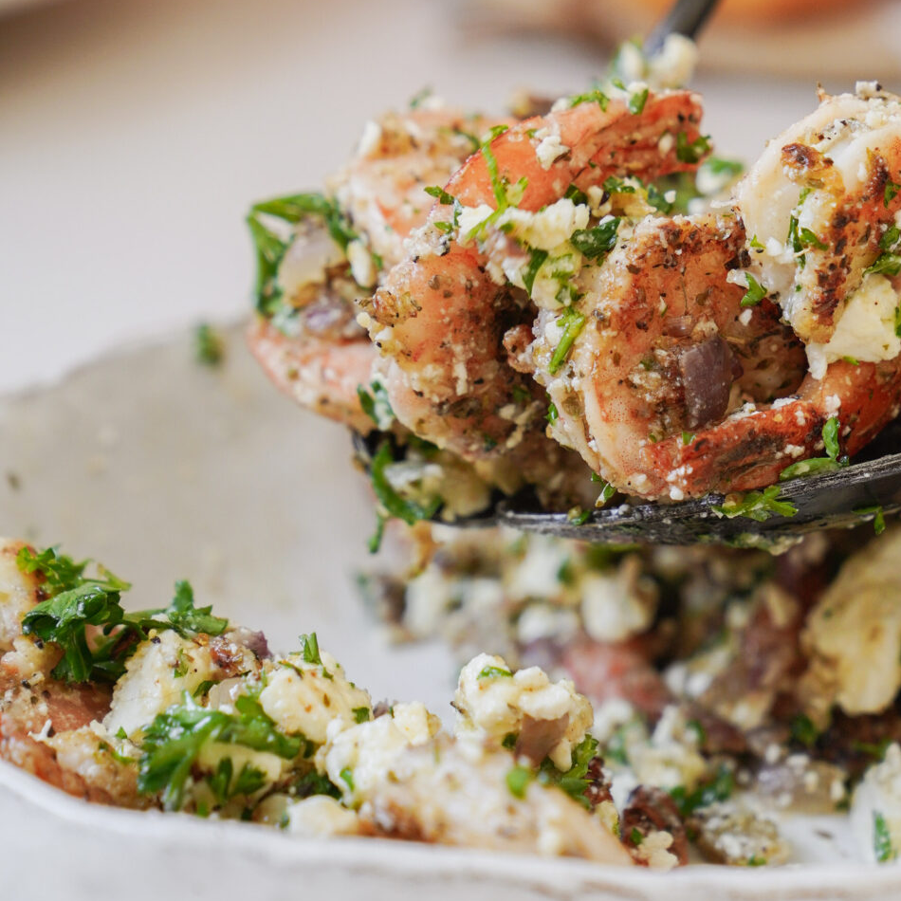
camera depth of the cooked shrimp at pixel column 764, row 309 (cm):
38.3
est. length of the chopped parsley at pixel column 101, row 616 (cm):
2.4
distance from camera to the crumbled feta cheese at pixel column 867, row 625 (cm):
41.0
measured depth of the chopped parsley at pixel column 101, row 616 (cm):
36.9
